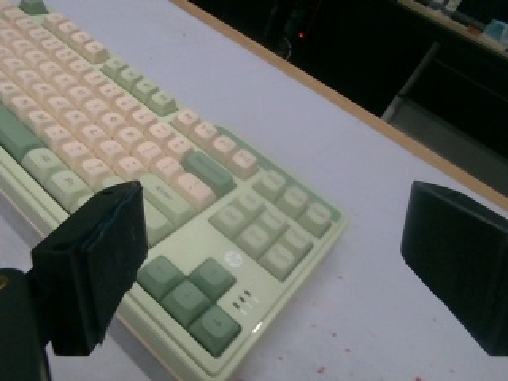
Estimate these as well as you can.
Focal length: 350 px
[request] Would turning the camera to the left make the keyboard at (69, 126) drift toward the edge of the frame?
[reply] No
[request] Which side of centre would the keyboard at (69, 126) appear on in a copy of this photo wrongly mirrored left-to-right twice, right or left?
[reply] Left
